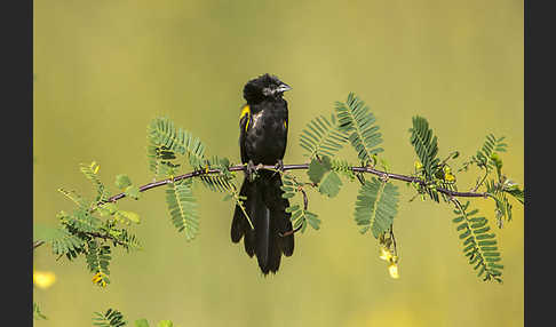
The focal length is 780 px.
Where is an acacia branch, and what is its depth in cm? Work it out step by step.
Location: (287, 167)
Edge pixels: (33, 242), (490, 194)
Span in pixels = sqrt((490 - 33)**2 + (242 - 194)**2) = 460 px
Actual span ~ 43.7 cm
Distance from the camera = focal length * actual span / span in pixels = 780 * 43.7 / 460 = 74.1 cm
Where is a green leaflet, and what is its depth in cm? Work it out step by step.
Location: (478, 244)
Edge pixels: (458, 202), (498, 281)
Span in pixels = sqrt((498 - 458)**2 + (281 - 202)**2) = 89 px
Actual span ~ 8.4 cm
Distance from the camera = focal length * actual span / span in pixels = 780 * 8.4 / 89 = 73.6 cm
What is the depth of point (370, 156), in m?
0.763
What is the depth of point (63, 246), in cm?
68.8
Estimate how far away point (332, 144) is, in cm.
79.6
